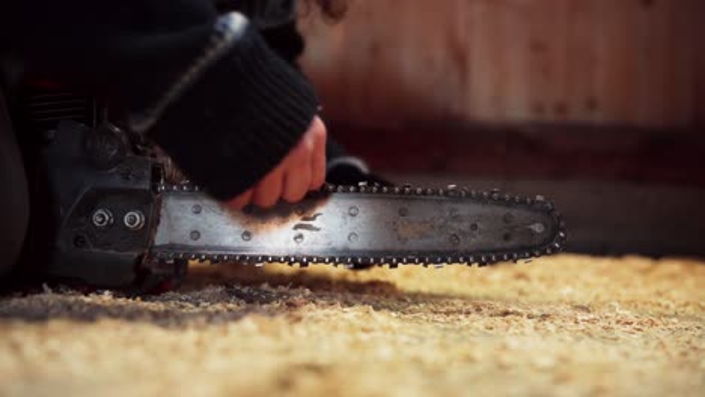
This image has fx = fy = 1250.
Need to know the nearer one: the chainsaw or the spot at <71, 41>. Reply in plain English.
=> Between the chainsaw and the spot at <71, 41>, the one more in the foreground is the spot at <71, 41>.
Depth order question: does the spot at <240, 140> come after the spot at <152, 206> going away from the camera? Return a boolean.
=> False
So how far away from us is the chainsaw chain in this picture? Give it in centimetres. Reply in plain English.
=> The camera is separated from the chainsaw chain by 112.0 centimeters.
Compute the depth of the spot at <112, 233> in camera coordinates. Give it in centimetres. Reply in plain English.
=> The depth of the spot at <112, 233> is 110.2 centimeters.
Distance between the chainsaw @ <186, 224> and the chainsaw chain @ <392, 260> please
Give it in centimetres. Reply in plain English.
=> The actual distance between the chainsaw @ <186, 224> and the chainsaw chain @ <392, 260> is close to 18.7 centimeters.
